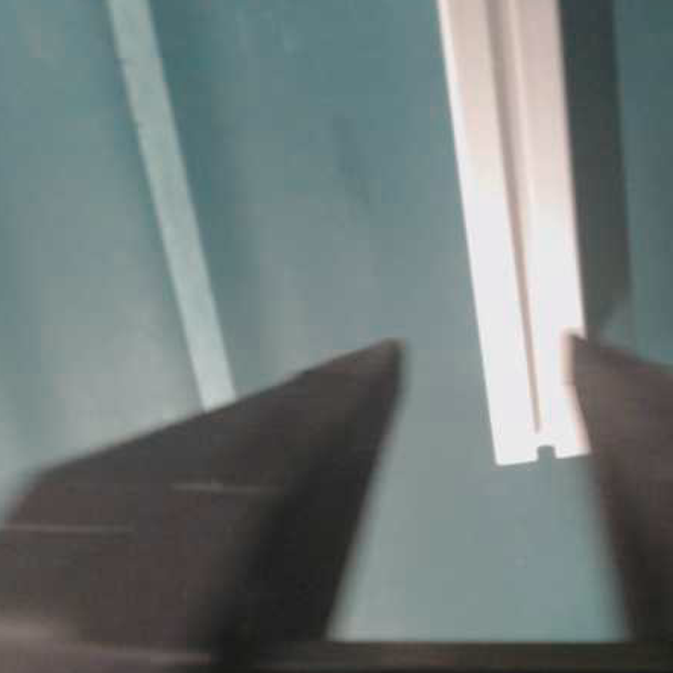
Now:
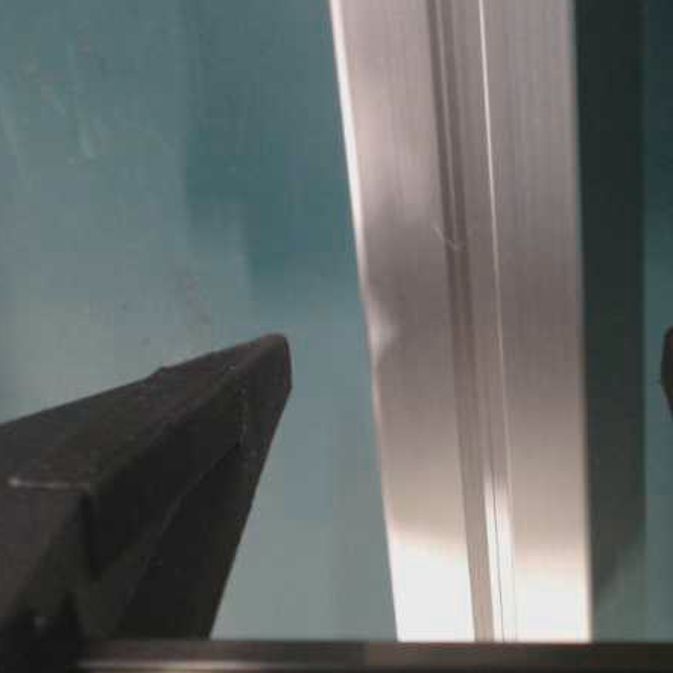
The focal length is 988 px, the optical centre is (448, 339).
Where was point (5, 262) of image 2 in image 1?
[239, 115]
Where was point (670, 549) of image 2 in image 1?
[645, 289]
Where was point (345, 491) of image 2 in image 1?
[439, 255]
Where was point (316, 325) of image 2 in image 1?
[419, 148]
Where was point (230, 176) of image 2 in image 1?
[367, 58]
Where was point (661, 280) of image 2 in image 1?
[626, 110]
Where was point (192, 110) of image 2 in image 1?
[345, 19]
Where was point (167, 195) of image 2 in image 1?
[331, 70]
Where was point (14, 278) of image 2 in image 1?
[244, 125]
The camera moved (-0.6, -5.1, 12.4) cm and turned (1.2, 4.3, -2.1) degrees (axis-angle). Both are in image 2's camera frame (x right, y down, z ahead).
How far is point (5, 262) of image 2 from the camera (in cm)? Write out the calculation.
In image 1: (239, 115)
Lens distortion: small
Without the rotation = (239, 115) rotated by (-1.2, -4.3, 2.1) degrees = (169, 124)
Disparity in x = 169 - 5 = 164 px
Pixels from centre = 169 - 448 = -279 px
Depth = (focal length × move right - pixels from centre × move ahead) / disparity = (988 × (-0.6) - (-279) × 12.4) / 164 = (-592.8 - (-3459.6)) / 164 = 2866.8 / 164 = 17.5 cm
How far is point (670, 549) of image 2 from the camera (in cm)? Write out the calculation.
In image 1: (645, 289)
Lens distortion: small
Without the rotation = (645, 289) rotated by (-1.2, -4.3, 2.1) degrees = (570, 316)
Disparity in y = 316 - 549 = -233 px
Pixels from centre = 316 - 339 = -23 px
Depth = (focal length × move down - pixels from centre × move ahead) / disparity = (988 × (-5.1) - (-23) × 12.4) / (-233) = (-5038.8 - (-285.2)) / (-233) = -4753.6 / (-233) = 20.4 cm
